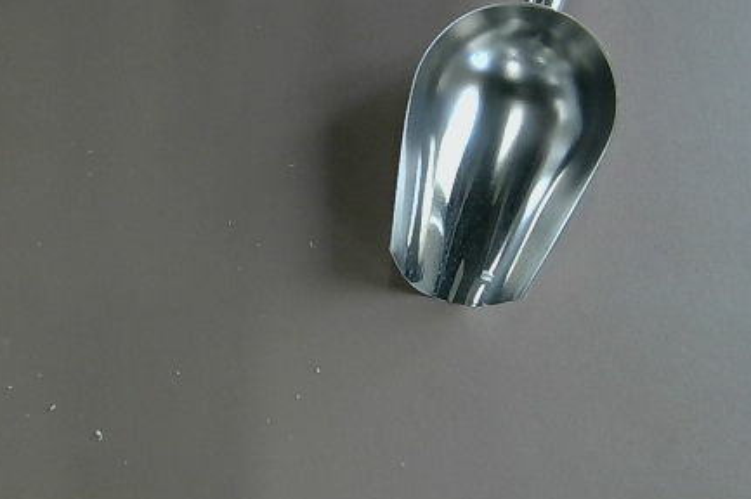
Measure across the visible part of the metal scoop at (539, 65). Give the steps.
True size ≈ 8.6 cm
Edges: (435, 39), (615, 84)
Size in the image = √((615 - 435)² + (84 - 39)²) = 186 px
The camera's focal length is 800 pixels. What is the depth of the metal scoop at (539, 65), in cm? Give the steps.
Depth = focal length · true size / size in the image = 800 · 8.6 / 186 = 37.0 cm
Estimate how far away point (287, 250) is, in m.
0.41
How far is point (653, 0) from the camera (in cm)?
42.6
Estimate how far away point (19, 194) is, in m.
0.42
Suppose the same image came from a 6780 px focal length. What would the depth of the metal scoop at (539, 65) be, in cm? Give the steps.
Depth = focal length · true size / size in the image = 6780 · 8.6 / 186 = 313.5 cm
